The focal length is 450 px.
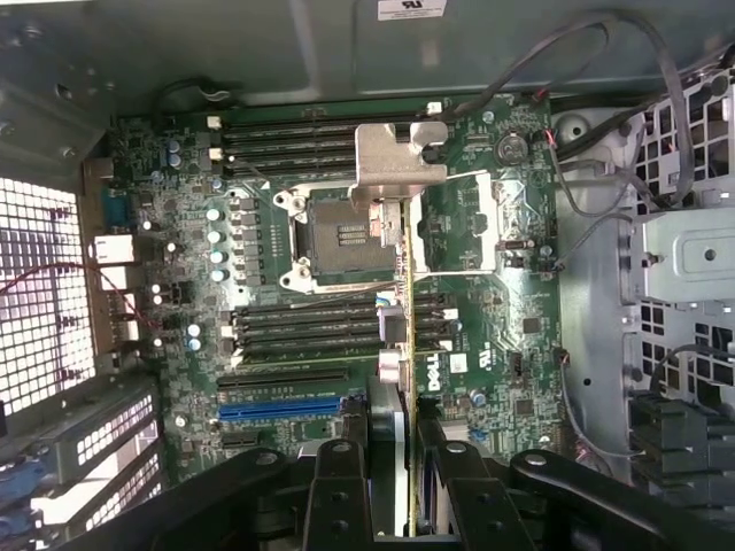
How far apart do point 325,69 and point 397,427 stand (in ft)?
0.691

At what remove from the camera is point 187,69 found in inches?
9.82

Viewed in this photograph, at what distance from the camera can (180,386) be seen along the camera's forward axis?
31.4cm

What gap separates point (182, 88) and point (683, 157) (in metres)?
0.286

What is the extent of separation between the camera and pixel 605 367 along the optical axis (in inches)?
13.18

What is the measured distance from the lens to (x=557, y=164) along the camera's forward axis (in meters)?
0.291

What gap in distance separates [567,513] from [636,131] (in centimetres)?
31.1

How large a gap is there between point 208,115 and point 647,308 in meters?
0.333

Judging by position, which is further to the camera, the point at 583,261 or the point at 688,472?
the point at 583,261

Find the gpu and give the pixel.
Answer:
[410, 310]

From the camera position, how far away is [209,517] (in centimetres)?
8.3

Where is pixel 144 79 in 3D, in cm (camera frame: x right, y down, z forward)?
(-12.6, -11.4, 25.3)

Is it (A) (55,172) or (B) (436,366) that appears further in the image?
(B) (436,366)

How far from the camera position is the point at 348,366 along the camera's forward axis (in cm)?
31.4

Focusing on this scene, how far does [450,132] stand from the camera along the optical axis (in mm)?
308

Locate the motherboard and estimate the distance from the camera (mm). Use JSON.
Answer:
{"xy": [494, 344], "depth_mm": 317}

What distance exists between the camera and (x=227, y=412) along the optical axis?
308 millimetres

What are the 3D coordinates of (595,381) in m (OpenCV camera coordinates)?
(0.171, 0.075, 0.335)

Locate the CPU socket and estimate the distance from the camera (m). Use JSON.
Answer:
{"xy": [333, 229], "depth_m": 0.308}
